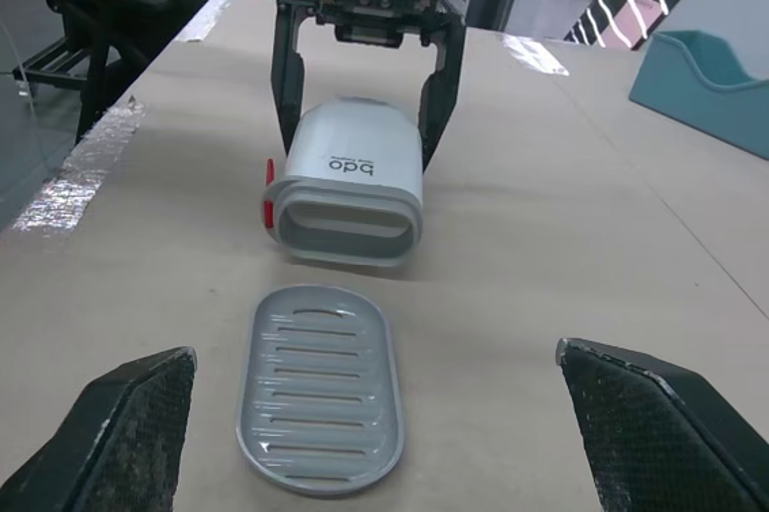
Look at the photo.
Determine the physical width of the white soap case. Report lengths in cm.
About 6.2 centimetres, judging by the image.
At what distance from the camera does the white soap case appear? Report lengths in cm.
About 22.6 centimetres from the camera.
